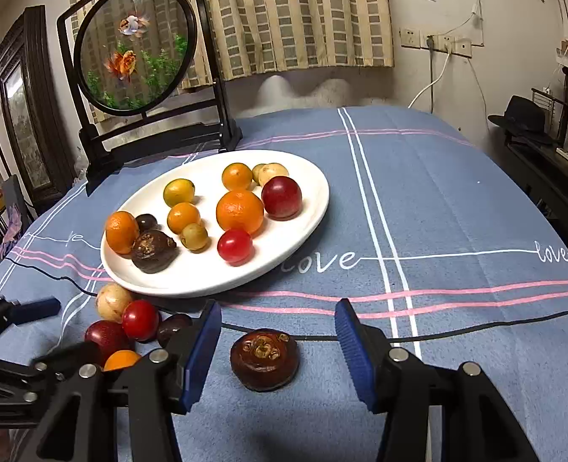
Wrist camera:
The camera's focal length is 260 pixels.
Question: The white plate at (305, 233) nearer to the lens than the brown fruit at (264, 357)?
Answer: no

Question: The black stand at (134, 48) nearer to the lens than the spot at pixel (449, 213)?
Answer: no

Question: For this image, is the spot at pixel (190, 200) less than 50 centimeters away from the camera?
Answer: yes

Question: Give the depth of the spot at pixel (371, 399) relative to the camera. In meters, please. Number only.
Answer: 0.064

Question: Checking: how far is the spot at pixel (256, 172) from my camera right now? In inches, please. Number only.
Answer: 12.5

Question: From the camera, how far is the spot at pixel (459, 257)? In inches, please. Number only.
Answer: 7.1

